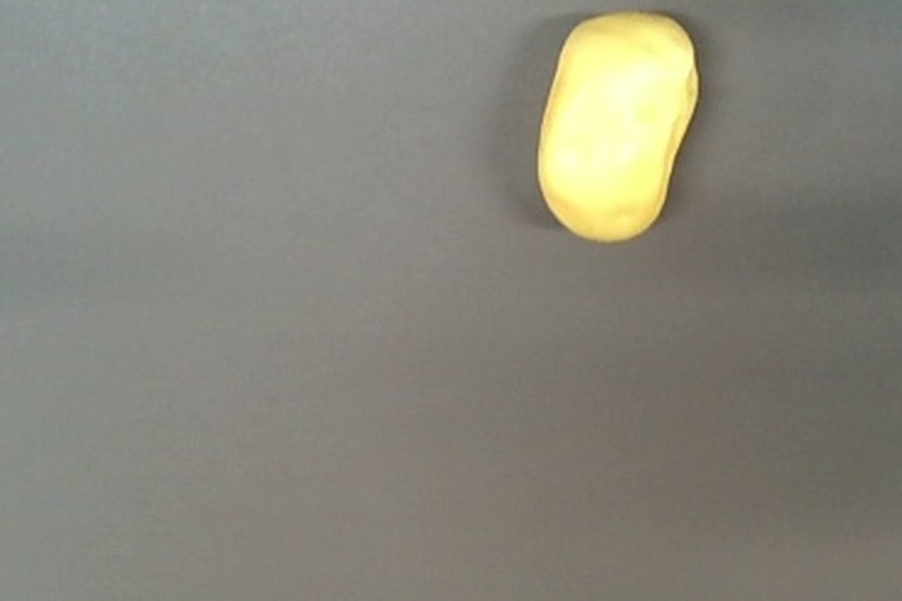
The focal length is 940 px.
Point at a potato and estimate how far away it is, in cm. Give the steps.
Position in the image: (626, 86)
Opposite edges: (578, 235), (648, 15)
Size in pixels = √((648 - 578)² + (235 - 15)²) = 231 px
Real size ≈ 8.6 cm
Depth = focal length × real size / size in pixels = 940 × 8.6 / 231 = 35.0 cm
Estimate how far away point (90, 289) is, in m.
0.429
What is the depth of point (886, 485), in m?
0.463
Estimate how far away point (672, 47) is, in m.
0.337
